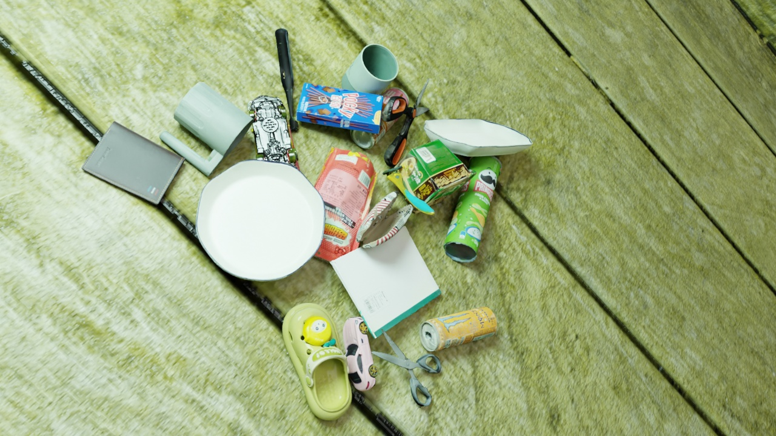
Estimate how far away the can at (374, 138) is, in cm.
111.9
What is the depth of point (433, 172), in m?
1.04
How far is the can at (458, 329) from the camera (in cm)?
103.8
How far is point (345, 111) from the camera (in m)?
1.04
